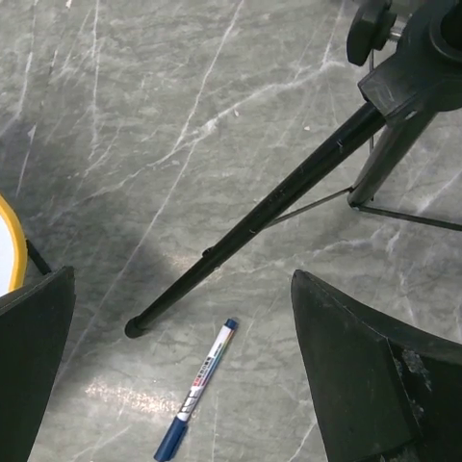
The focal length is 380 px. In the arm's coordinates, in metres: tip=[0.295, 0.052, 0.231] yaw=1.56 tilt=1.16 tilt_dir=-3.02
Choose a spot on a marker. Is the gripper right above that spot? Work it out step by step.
Marker: pixel (174, 435)
Going straight down, the gripper lands at: (260, 309)
Offset right in the image ≈ -0.080 m
Offset up in the image ≈ -0.112 m
Image right, in the arm's axes = (cos(yaw), sin(yaw)) = (cos(1.56), sin(1.56)) = (0.011, 1.000)
Image up, in the arm's axes = (-sin(yaw), cos(yaw)) = (-1.000, 0.011)
Move = offset right × image right + offset up × image up = -0.080 × (0.011, 1.000) + (-0.112) × (-1.000, 0.011) = (0.111, -0.081) m
New position = tip + move = (0.295, 0.052) + (0.111, -0.081) = (0.406, -0.029) m
Distance to move = √(0.111² + (-0.081)²) = 0.137 m
Lined up (within 0.02 m)? 0.137 ≥ 0.02, so no
